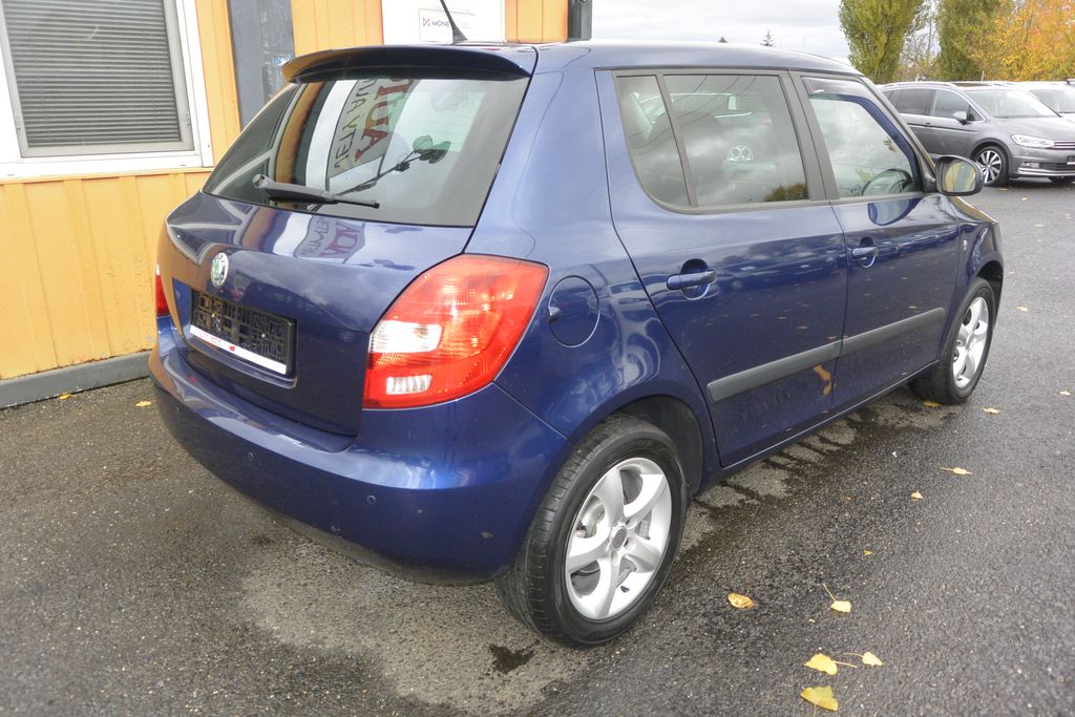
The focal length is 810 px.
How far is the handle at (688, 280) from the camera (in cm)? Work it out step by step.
Edge pixels: (666, 283), (715, 277)
True span ≈ 12.1 cm
Span in the image = sqrt((715 - 666)^2 + (283 - 277)^2) = 49 px
Distance from the camera = focal length * true span / span in the image = 810 * 12.1 / 49 = 200.0 cm
